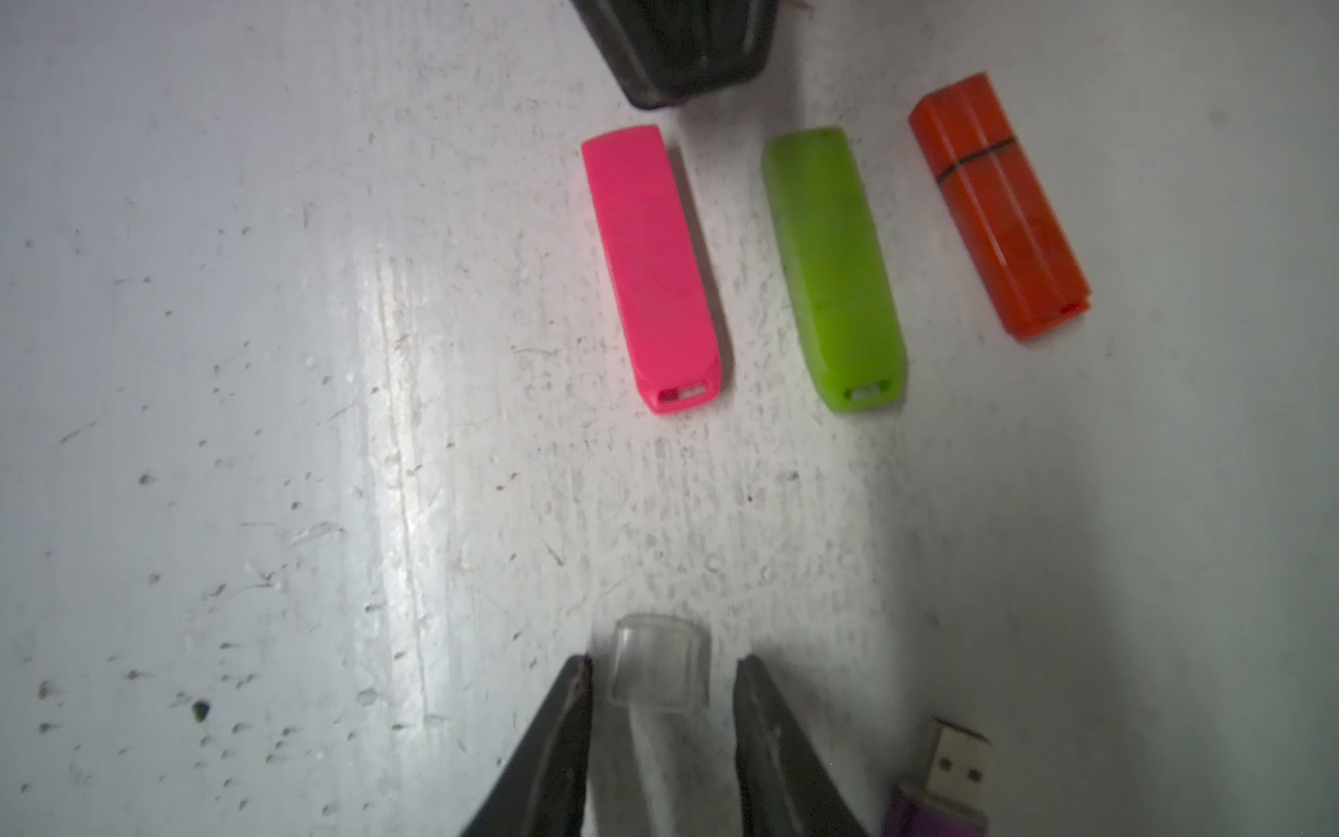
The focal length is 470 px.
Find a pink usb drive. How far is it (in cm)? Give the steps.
Position in the image: (639, 210)
Opposite edges: (619, 131), (688, 408)
Size in the image = sqrt((688 - 619)**2 + (408 - 131)**2) = 285 px
Real size ~ 5.7 cm
Distance = focal length * real size / size in the image = 470 * 5.7 / 285 = 9.4 cm
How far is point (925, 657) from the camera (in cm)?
10.0
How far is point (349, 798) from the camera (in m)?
0.095
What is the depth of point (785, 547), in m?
0.101
